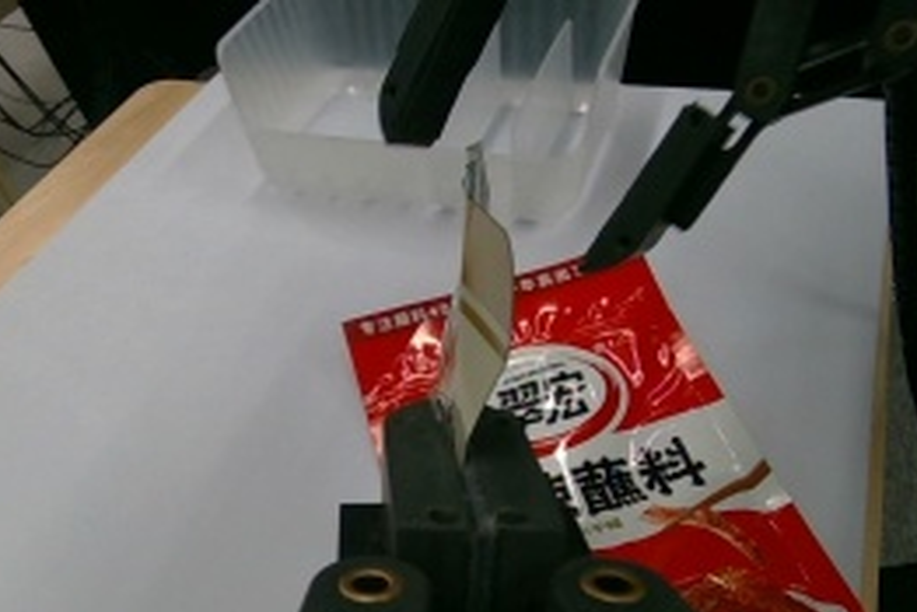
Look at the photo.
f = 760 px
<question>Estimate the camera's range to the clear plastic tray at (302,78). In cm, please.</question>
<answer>~55.0cm</answer>
